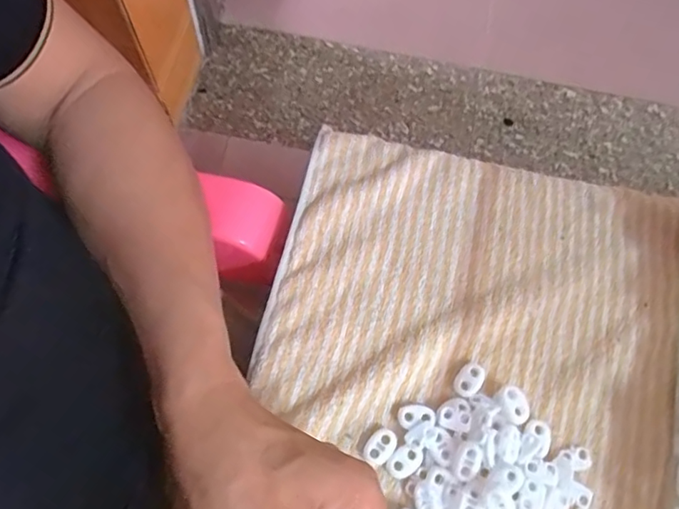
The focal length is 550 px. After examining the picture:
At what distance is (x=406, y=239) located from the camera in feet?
1.22

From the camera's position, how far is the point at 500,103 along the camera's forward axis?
102.2cm

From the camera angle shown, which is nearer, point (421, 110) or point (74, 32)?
point (74, 32)

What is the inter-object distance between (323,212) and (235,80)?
718mm

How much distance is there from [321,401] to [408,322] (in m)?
0.07

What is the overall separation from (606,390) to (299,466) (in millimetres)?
209

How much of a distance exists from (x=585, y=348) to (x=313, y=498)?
20.6 centimetres

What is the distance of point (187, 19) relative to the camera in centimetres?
89.4

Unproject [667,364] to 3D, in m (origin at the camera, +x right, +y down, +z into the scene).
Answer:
(0.204, 0.069, 0.343)

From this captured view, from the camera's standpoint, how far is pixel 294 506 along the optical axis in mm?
234

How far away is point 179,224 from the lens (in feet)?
0.99

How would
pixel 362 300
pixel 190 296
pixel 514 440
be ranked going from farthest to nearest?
pixel 362 300 → pixel 514 440 → pixel 190 296

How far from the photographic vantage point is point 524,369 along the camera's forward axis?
1.133 feet

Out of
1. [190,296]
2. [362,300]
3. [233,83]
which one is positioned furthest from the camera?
[233,83]

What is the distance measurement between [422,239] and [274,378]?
135 millimetres

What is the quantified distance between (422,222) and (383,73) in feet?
2.39

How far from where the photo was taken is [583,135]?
101.5 centimetres

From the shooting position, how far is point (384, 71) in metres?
1.03

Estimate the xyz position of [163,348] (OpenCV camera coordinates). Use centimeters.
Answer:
(-8.4, 4.5, 26.3)

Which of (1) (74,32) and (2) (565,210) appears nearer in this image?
(1) (74,32)

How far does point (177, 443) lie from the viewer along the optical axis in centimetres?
24.0

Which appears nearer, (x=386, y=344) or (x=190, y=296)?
(x=190, y=296)

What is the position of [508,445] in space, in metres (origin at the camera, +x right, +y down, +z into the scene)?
(0.097, 0.110, 0.317)
